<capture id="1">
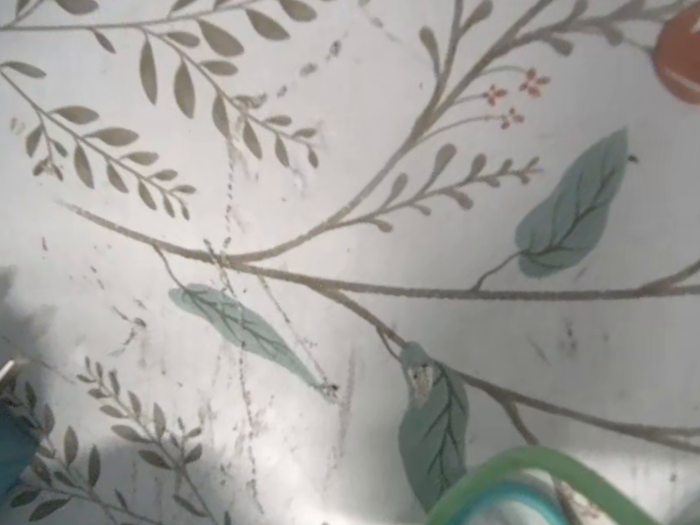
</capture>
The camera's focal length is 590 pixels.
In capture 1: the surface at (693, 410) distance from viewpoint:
12cm.
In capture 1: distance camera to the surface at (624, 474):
12cm.
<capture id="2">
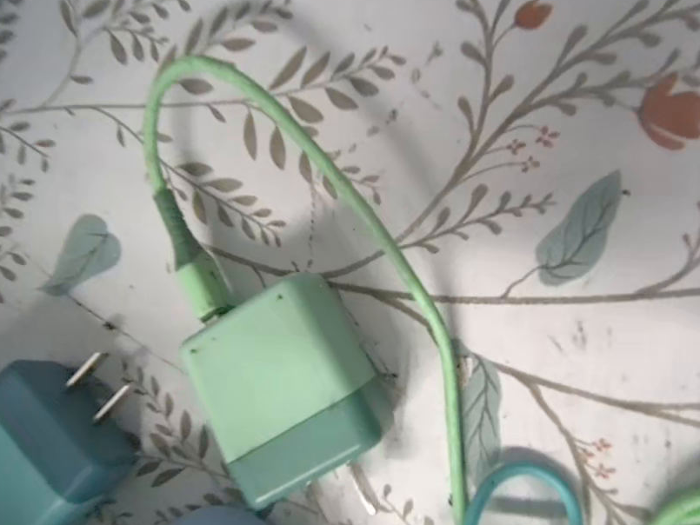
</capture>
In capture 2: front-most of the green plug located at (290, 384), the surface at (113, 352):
The green plug located at (290, 384).
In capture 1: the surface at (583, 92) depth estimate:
12cm.
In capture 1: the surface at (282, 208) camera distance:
13cm.
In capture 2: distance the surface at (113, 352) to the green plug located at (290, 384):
7cm.
